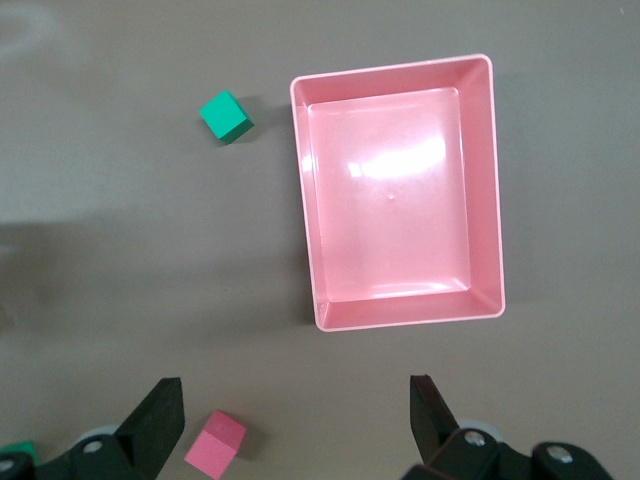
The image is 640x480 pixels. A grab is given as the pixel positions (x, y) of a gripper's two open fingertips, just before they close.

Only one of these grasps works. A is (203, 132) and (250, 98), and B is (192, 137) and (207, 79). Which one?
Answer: A

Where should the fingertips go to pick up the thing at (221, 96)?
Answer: [[209, 133], [248, 103]]

